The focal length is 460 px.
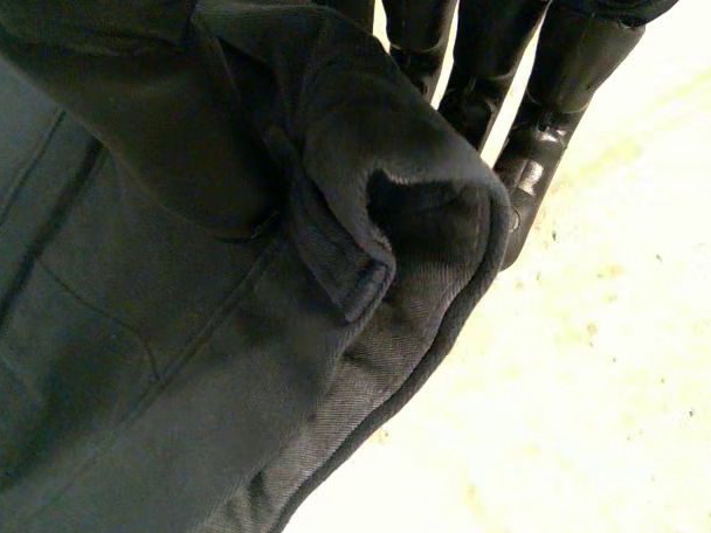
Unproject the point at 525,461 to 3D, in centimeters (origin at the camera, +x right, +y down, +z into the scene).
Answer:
(22.6, 25.9, 61.6)

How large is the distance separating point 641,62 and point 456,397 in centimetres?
51.5

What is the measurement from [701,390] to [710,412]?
0.025 metres

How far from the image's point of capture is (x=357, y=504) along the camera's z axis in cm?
67.4

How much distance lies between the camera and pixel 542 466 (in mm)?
609

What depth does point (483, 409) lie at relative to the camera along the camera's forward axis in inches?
25.18

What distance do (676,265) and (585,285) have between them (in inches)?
4.18

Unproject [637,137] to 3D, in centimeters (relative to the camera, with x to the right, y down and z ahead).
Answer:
(36.9, -16.9, 59.7)

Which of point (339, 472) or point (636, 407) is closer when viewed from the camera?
point (636, 407)

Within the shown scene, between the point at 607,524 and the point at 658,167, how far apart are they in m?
0.454

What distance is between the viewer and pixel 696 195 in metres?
0.569

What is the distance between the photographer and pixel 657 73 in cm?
59.3

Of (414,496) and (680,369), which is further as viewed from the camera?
(414,496)

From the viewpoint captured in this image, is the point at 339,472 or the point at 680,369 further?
the point at 339,472

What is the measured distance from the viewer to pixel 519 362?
0.628 meters

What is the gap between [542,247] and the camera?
62.9 cm

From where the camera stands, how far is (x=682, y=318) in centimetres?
56.5

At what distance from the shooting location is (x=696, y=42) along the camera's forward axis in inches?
22.85

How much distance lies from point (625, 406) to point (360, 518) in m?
0.386

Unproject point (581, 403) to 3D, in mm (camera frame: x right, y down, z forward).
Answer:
(292, 177, 597)

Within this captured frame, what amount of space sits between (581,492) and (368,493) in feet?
0.952
